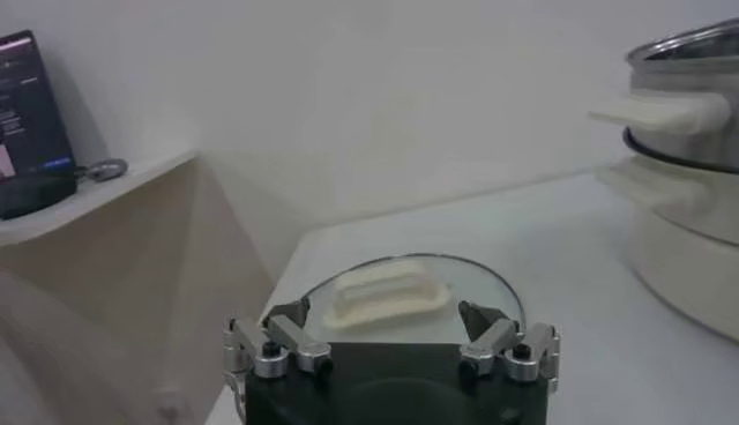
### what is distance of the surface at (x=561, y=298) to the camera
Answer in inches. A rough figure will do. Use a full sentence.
The surface at (x=561, y=298) has a depth from the camera of 15 inches.

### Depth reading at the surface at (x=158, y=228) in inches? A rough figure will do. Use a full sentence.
From the lens, the surface at (x=158, y=228) is about 30 inches away.

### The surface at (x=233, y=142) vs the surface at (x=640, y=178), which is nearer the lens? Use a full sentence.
Between the surface at (x=233, y=142) and the surface at (x=640, y=178), the one closer to the camera is the surface at (x=640, y=178).

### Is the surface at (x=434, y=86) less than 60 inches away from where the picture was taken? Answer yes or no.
yes

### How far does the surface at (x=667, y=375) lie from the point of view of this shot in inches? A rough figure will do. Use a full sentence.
The image puts the surface at (x=667, y=375) at a depth of 11 inches.

